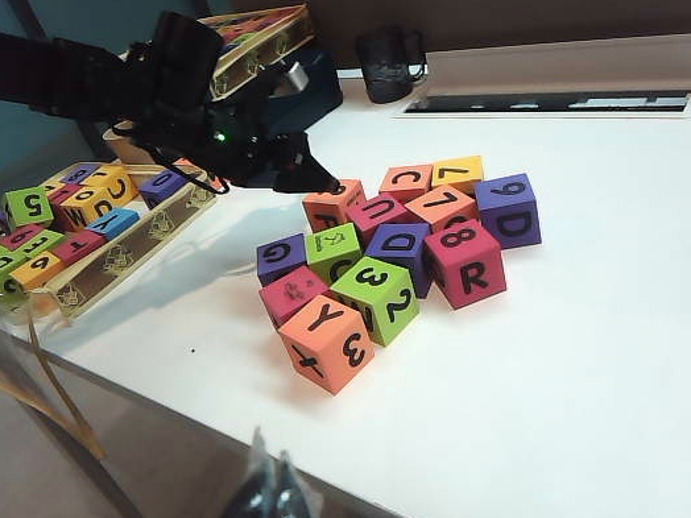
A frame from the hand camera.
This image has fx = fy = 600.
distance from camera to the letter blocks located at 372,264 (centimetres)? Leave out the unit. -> 52.9
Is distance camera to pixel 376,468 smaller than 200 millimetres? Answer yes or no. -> No.
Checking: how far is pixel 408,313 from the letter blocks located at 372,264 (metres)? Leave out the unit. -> 0.052
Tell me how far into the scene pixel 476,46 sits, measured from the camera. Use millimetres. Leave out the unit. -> 906
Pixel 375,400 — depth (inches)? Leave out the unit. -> 18.6
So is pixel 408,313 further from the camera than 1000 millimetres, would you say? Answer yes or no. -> No.
